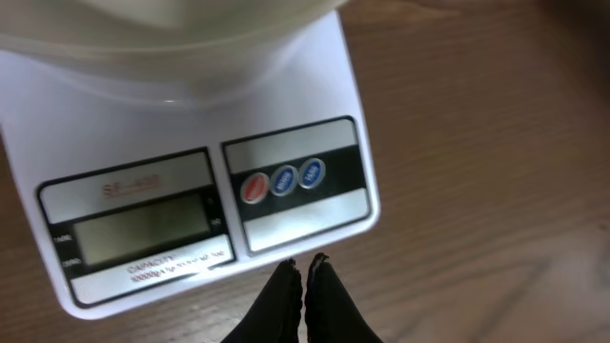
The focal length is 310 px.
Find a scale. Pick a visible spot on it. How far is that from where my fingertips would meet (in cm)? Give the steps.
Where the fingertips would meet: pixel (304, 281), depth ~ 9.5 cm
Scale: pixel (181, 191), depth ~ 13.7 cm
Ahead = object depth - fingertip depth = 13.7 - 9.5 = 4.2 cm
Right of the fingertips ~ -5.5 cm
Down from the fingertips ~ -2.5 cm
Straight-line distance = sqrt(ahead**2 + right**2 + down**2) = sqrt(4.2**2 + (-5.5)**2 + (-2.5)**2) = 7.4 cm
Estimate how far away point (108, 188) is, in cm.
12.8
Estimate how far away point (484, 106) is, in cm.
20.7
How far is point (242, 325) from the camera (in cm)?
6.1
